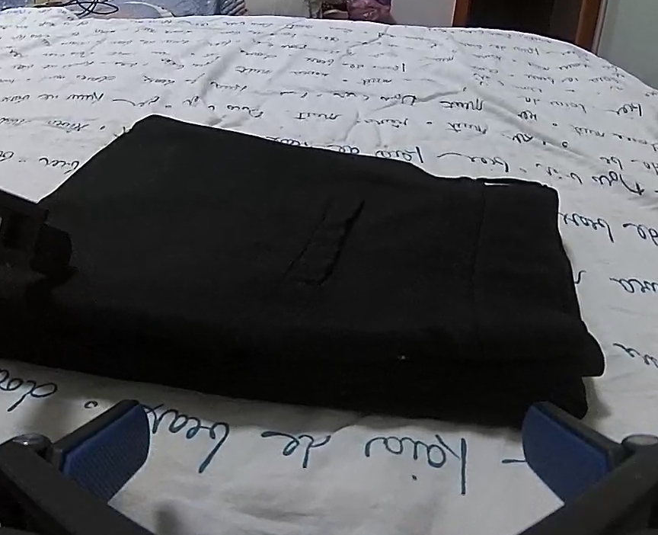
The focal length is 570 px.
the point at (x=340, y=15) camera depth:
96.2 in
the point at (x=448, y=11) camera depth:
105.4 in
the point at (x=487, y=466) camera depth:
7.0 in
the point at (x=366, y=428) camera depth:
7.5 in
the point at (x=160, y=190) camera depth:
11.2 in
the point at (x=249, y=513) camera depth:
6.3 in
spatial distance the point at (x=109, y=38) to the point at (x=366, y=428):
27.9 in
